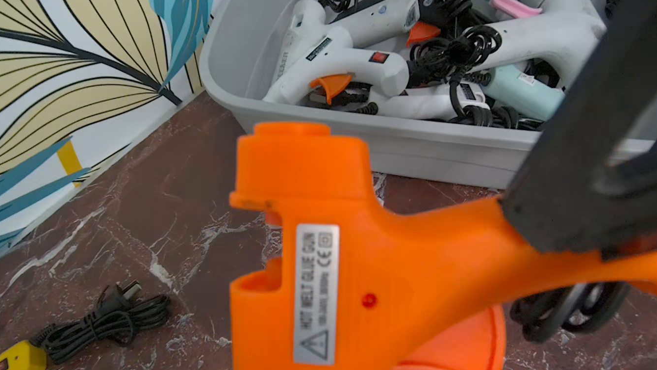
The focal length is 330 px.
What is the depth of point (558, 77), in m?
0.316
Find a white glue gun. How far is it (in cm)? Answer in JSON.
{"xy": [558, 37], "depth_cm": 29.4}
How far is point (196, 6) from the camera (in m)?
0.410
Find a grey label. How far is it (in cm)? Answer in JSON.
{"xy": [316, 237], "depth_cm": 6.6}
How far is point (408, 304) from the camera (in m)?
0.066
